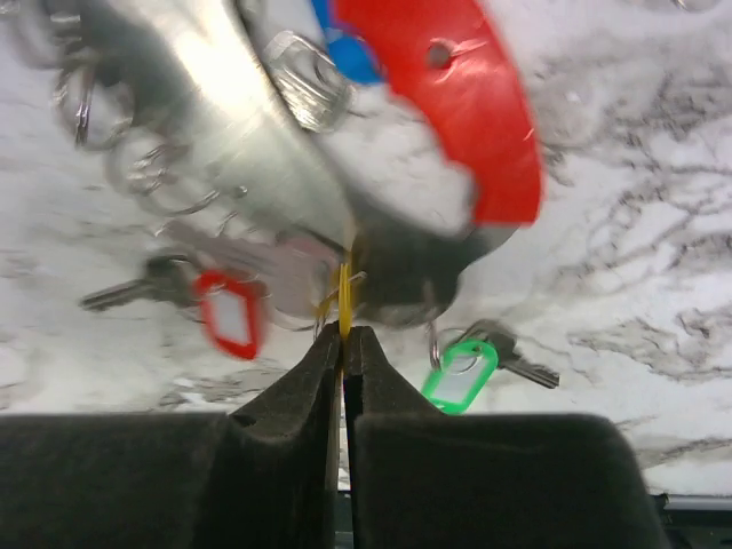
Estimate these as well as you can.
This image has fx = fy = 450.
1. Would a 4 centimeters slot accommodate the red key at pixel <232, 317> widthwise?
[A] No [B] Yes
B
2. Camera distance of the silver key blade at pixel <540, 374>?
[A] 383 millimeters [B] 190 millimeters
B
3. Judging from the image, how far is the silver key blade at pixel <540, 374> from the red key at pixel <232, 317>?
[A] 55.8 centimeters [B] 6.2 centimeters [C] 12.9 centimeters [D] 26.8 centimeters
C
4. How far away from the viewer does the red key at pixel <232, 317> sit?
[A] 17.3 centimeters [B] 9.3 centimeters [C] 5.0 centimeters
A
